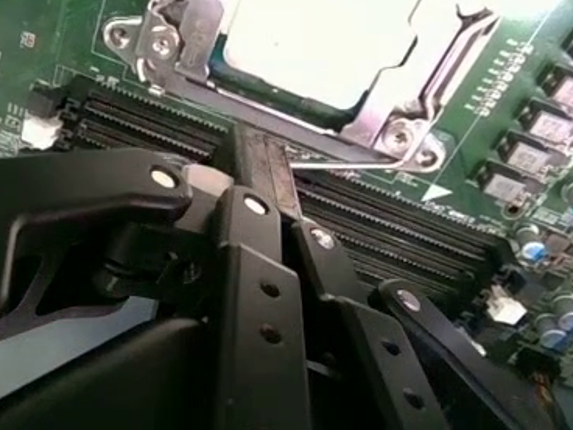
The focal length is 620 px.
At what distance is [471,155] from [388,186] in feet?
0.081

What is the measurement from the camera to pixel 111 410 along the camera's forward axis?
0.229 feet

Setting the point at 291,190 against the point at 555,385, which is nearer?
the point at 291,190

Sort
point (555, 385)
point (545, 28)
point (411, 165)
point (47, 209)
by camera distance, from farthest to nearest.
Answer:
point (555, 385) → point (411, 165) → point (545, 28) → point (47, 209)

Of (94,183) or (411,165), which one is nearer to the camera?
(94,183)

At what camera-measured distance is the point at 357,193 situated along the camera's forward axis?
193 millimetres

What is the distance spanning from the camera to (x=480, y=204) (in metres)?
0.195

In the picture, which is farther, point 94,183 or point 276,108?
point 276,108

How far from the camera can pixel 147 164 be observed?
0.115m

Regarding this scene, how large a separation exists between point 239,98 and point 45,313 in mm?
91

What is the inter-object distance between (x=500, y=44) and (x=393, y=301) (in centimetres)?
8.2

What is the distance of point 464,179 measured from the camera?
0.191m

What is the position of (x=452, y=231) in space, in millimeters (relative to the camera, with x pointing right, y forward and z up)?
(51, 200, -5)

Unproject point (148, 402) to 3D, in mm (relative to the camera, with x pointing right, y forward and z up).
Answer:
(-17, 74, -23)

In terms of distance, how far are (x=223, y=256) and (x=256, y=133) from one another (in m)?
0.065

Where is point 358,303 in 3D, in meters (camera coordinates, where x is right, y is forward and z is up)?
(0.013, 0.117, -0.016)

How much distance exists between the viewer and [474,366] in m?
0.117

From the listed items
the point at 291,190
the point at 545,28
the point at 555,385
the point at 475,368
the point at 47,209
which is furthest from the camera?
the point at 555,385

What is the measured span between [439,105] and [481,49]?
0.69 inches

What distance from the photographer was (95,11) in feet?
0.539

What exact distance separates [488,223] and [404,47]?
0.067 metres

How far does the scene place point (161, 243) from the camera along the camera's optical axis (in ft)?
0.362

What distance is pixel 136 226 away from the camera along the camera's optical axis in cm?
10.6
